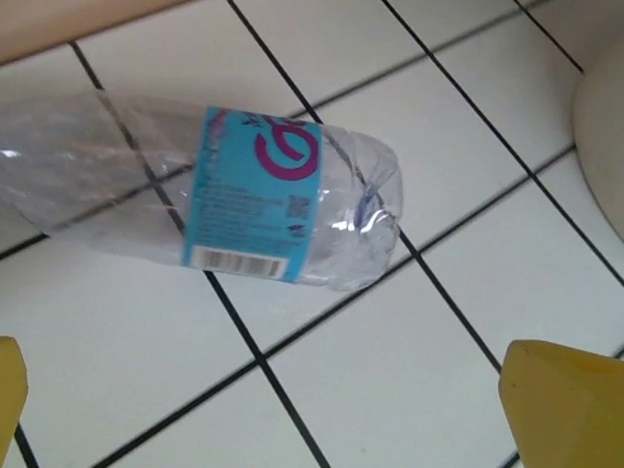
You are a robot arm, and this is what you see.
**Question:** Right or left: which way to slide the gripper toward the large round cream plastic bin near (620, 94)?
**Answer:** right

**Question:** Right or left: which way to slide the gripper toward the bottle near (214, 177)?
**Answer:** left

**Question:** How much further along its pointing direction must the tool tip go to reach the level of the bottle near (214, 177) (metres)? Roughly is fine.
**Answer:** approximately 0.10 metres

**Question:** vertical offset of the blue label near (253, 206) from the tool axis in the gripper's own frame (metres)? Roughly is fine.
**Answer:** down: 0.02 metres

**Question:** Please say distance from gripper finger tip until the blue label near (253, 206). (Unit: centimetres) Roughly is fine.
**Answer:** approximately 10 centimetres

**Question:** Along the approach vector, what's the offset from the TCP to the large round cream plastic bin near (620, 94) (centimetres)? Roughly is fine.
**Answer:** approximately 21 centimetres

